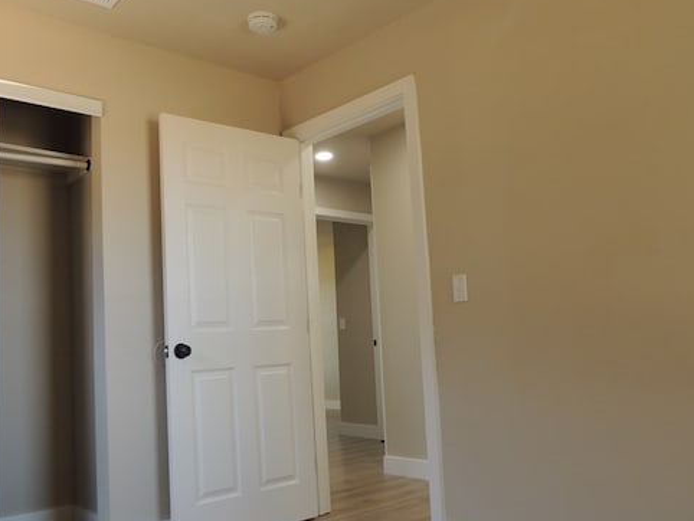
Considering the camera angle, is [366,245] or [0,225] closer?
[0,225]

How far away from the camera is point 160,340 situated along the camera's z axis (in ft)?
10.6

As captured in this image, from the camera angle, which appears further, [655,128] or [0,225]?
[0,225]

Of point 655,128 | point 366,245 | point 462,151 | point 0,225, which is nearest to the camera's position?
point 655,128

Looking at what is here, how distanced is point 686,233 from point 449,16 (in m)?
1.46

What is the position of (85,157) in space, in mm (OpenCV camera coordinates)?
(-1363, -536, 3350)

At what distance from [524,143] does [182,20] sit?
1727mm

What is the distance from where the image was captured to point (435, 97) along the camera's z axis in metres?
3.07

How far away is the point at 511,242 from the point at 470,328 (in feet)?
1.37

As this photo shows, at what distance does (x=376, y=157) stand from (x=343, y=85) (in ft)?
4.40

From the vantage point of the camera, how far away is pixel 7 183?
3.52m

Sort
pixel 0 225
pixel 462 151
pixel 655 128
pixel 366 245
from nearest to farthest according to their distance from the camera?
pixel 655 128 → pixel 462 151 → pixel 0 225 → pixel 366 245

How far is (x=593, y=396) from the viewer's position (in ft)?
8.02

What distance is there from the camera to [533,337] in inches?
104

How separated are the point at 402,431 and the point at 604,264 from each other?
8.49ft

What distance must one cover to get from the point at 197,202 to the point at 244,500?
5.02 feet

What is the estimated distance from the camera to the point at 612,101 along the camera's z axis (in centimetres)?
246

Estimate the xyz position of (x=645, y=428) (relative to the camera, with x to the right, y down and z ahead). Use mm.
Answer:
(1040, 586, 2300)

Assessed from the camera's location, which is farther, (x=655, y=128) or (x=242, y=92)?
(x=242, y=92)

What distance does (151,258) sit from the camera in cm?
327

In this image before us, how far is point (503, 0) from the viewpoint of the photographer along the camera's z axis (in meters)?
2.83

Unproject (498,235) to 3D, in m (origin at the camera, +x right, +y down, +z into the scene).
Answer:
(0.64, -0.11, 2.78)

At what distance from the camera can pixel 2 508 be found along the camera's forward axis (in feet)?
10.9
